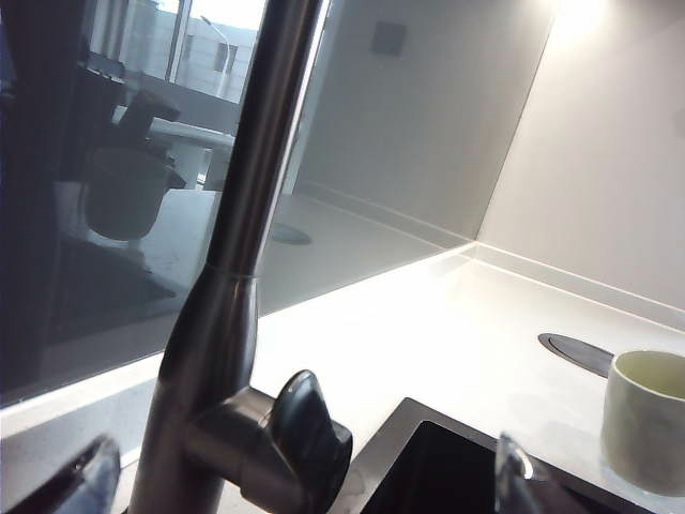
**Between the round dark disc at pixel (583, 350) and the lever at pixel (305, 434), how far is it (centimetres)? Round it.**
Around 74 centimetres.

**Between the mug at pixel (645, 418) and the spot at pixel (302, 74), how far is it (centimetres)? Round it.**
Around 38 centimetres.

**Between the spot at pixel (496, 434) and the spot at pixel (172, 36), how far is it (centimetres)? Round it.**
Around 40 centimetres.

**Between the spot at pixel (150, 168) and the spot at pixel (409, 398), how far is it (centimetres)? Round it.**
Around 31 centimetres.

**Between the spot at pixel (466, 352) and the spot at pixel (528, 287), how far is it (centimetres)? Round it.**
Around 63 centimetres.

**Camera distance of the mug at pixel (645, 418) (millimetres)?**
The camera is 391 millimetres from the mug at pixel (645, 418).

